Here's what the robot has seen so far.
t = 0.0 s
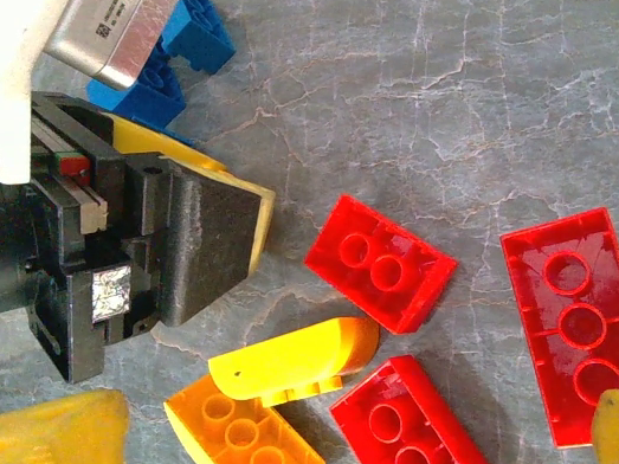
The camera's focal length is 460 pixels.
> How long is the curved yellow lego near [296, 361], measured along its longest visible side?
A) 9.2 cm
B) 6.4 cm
B) 6.4 cm
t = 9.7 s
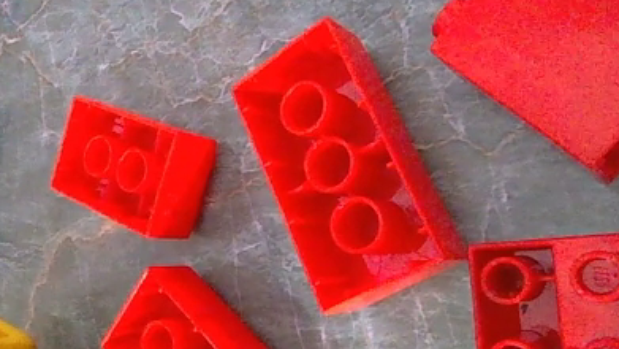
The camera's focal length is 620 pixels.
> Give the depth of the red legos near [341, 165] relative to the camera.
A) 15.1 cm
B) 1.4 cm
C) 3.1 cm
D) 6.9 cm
A) 15.1 cm
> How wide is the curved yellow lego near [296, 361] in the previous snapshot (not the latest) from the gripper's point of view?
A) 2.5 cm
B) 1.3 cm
A) 2.5 cm
